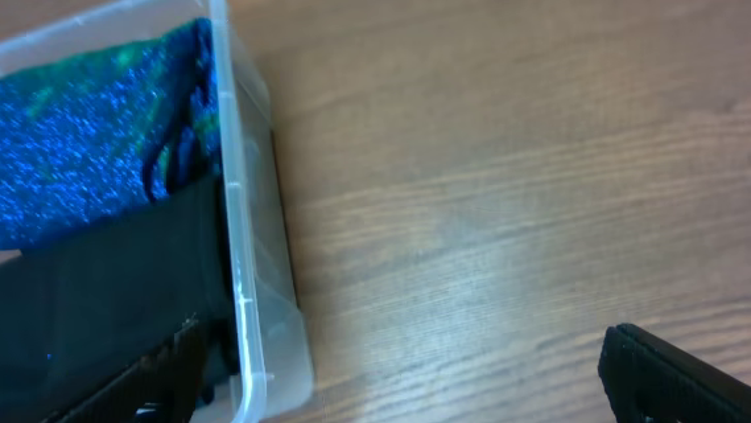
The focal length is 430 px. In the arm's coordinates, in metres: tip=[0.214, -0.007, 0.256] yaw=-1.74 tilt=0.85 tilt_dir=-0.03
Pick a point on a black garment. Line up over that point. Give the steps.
Black garment: at (87, 300)
Where the gripper would land: (458, 366)
Offset right in the image ≈ -0.229 m
Offset up in the image ≈ 0.035 m
Image right, in the arm's axes = (cos(yaw), sin(yaw)) = (cos(-1.74), sin(-1.74)) = (-0.168, -0.986)
Image up, in the arm's axes = (-sin(yaw), cos(yaw)) = (0.986, -0.168)
Move = offset right × image right + offset up × image up = -0.229 × (-0.168, -0.986) + 0.035 × (0.986, -0.168) = (0.073, 0.220) m
Goal = tip + move = (0.214, -0.007) + (0.073, 0.220) = (0.287, 0.213) m
Distance to move = √(0.073² + 0.220²) = 0.232 m
Lined up to begin with (within 0.02 m)? 0.232 ≥ 0.02, so no
